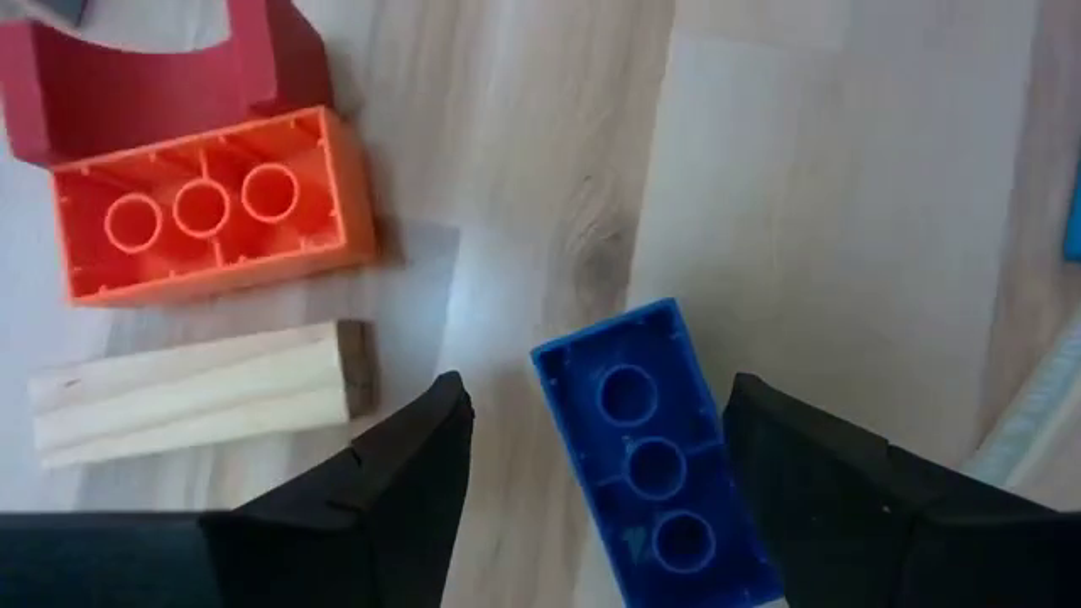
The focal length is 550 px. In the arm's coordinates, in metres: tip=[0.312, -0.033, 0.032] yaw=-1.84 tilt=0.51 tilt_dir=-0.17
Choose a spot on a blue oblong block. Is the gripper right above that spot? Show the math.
Blue oblong block: at (651, 456)
Going straight down, the gripper lands at: (595, 404)
Error right in the image ≈ 0.011 m
Error up in the image ≈ -0.010 m
Image right, in the arm's axes = (cos(yaw), sin(yaw)) = (cos(-1.84), sin(-1.84)) = (-0.266, -0.964)
Image up, in the arm's axes = (-sin(yaw), cos(yaw)) = (0.964, -0.266)
Move = error right × image right + error up × image up = 0.011 × (-0.266, -0.964) + (-0.010) × (0.964, -0.266) = (-0.013, -0.008) m
New position = tip + move = (0.312, -0.033) + (-0.013, -0.008) = (0.299, -0.041) m
Distance to move = √((-0.013)² + (-0.008)²) = 0.015 m
Lined up (within 0.02 m)? 0.015 < 0.02, so yes
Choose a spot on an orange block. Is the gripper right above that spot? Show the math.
Orange block: at (205, 210)
Going straight down, the gripper lands at: (595, 404)
Error right in the image ≈ -0.085 m
Error up in the image ≈ 0.043 m
Image right, in the arm's axes = (cos(yaw), sin(yaw)) = (cos(-1.84), sin(-1.84)) = (-0.266, -0.964)
Image up, in the arm's axes = (-sin(yaw), cos(yaw)) = (0.964, -0.266)
Move = error right × image right + error up × image up = -0.085 × (-0.266, -0.964) + 0.043 × (0.964, -0.266) = (0.064, 0.071) m
New position = tip + move = (0.312, -0.033) + (0.064, 0.071) = (0.376, 0.038) m
Distance to move = √(0.064² + 0.071²) = 0.096 m
Lined up (within 0.02 m)? 0.096 ≥ 0.02, so no
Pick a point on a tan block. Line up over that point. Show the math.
Tan block: at (195, 392)
Going straight down, the gripper lands at: (595, 404)
Error right in the image ≈ -0.090 m
Error up in the image ≈ 0.003 m
Image right, in the arm's axes = (cos(yaw), sin(yaw)) = (cos(-1.84), sin(-1.84)) = (-0.266, -0.964)
Image up, in the arm's axes = (-sin(yaw), cos(yaw)) = (0.964, -0.266)
Move = error right × image right + error up × image up = -0.090 × (-0.266, -0.964) + 0.003 × (0.964, -0.266) = (0.027, 0.086) m
New position = tip + move = (0.312, -0.033) + (0.027, 0.086) = (0.339, 0.053) m
Distance to move = √(0.027² + 0.086²) = 0.090 m
Lined up already (within 0.02 m)? 0.090 ≥ 0.02, so no
